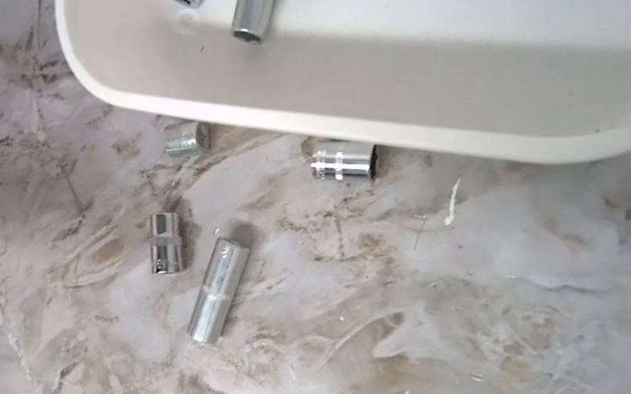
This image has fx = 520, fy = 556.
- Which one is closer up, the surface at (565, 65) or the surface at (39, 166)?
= surface at (565, 65)
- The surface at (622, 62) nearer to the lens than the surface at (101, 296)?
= Yes.
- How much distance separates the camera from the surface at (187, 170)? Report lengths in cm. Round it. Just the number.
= 27
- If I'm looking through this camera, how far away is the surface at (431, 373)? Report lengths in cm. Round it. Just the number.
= 22
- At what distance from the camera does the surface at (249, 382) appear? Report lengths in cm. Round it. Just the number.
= 25
